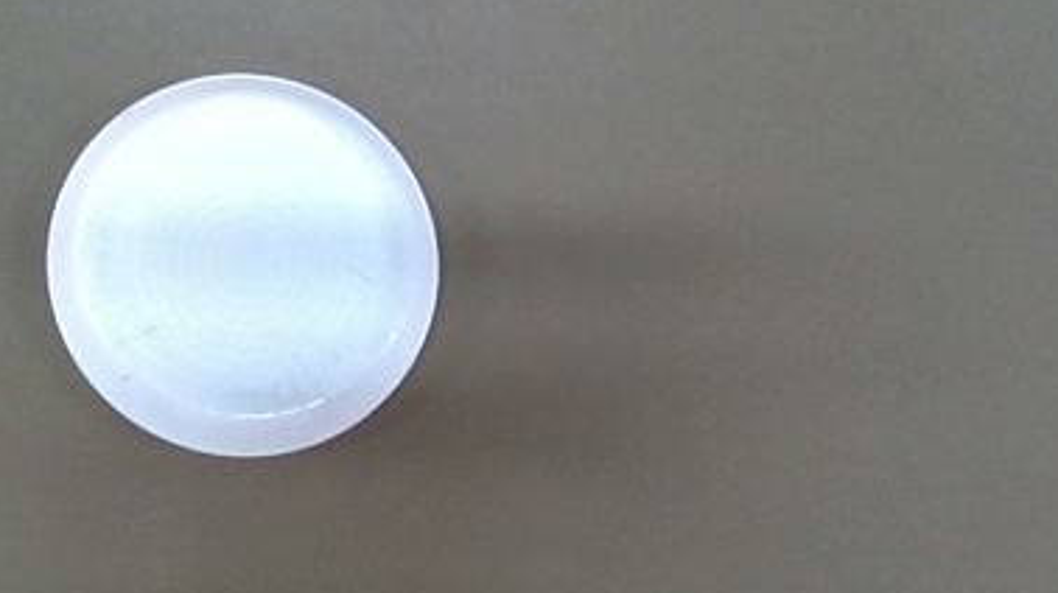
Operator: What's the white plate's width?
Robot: 0.19 metres
